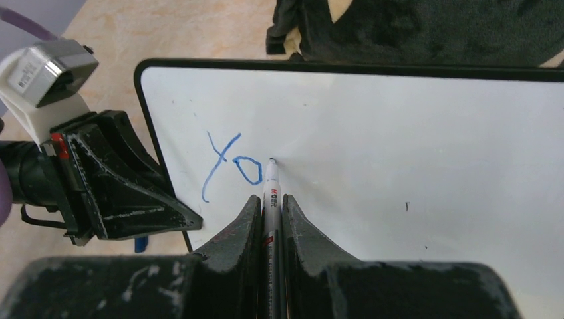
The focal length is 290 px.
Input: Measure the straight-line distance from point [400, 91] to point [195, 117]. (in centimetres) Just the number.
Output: 13.1
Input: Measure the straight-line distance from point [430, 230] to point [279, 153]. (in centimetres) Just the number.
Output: 11.3
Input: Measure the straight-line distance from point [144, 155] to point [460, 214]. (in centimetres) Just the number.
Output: 25.1
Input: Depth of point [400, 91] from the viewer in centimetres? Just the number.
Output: 14.9
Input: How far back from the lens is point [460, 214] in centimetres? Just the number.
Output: 17.7
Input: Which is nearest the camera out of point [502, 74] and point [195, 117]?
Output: point [502, 74]
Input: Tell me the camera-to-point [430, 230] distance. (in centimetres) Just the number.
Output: 19.0
